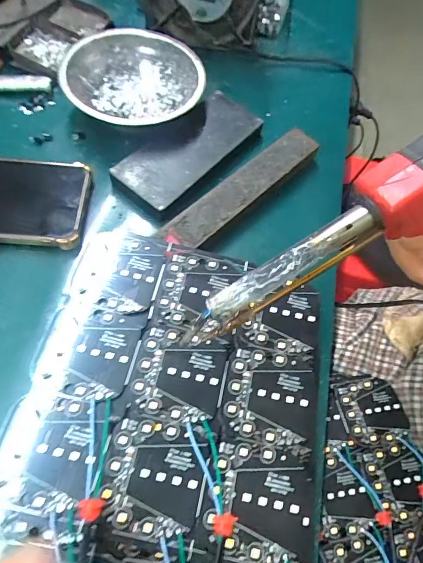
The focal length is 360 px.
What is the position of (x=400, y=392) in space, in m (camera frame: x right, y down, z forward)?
(0.166, 0.097, 0.321)

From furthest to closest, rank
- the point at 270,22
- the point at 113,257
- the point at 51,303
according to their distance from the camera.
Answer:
1. the point at 270,22
2. the point at 51,303
3. the point at 113,257

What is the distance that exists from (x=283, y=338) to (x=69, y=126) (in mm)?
276

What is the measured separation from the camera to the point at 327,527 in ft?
0.866

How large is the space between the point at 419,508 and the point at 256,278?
0.783 ft

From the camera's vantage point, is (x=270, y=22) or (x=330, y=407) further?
(x=270, y=22)

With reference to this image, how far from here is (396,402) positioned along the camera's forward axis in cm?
31.6

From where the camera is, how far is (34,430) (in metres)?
0.190

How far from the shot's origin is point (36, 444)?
18.8 cm

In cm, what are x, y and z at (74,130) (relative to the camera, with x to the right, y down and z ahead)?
(-12.7, -14.0, 33.7)

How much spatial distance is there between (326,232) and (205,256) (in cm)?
10.1

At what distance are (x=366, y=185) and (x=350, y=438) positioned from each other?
0.224 metres

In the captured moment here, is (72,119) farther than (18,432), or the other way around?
(72,119)

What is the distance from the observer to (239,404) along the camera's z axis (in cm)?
21.0

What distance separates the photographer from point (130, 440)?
194mm

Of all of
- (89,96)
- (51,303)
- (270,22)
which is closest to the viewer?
(51,303)

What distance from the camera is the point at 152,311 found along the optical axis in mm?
228

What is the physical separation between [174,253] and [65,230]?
91mm

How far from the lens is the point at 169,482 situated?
18.8 cm

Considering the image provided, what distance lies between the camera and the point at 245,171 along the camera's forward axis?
1.051 feet

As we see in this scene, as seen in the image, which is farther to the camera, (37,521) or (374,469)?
(374,469)

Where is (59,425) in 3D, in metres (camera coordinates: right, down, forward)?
(-0.081, 0.076, 0.193)

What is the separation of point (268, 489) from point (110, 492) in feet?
0.266
